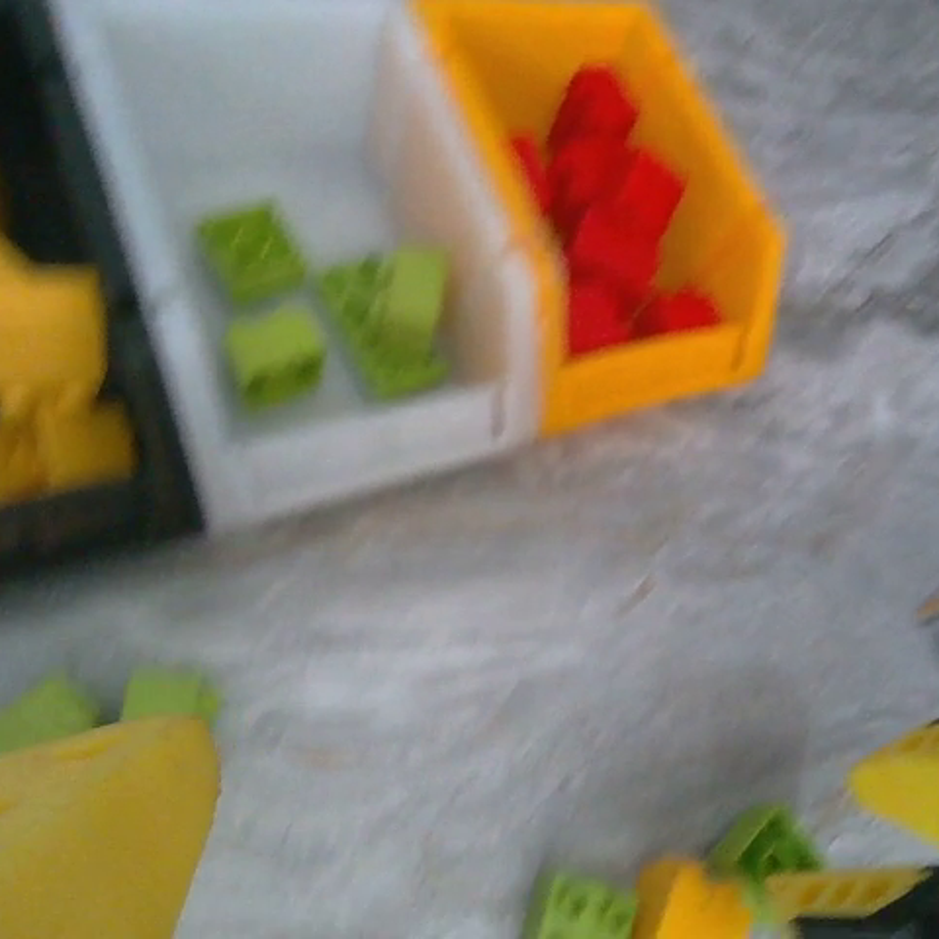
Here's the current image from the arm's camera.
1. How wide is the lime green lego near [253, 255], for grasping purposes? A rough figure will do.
3 cm
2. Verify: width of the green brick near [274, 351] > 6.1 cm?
No
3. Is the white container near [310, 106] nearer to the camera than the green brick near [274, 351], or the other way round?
The green brick
